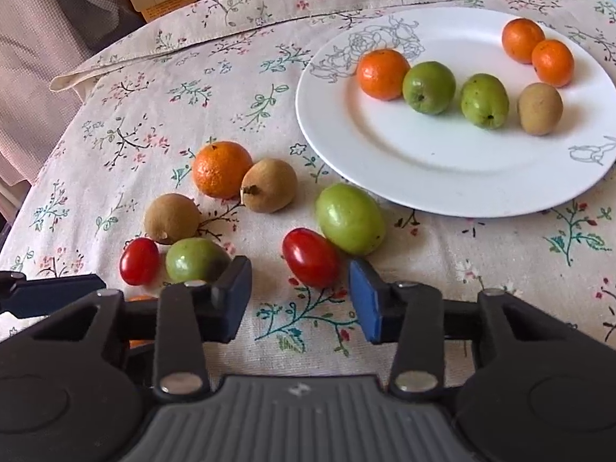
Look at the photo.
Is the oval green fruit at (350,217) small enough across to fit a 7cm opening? yes
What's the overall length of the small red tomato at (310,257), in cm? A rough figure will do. ~3cm
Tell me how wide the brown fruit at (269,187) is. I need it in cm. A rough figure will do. ~3cm
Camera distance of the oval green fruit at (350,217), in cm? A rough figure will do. ~17cm
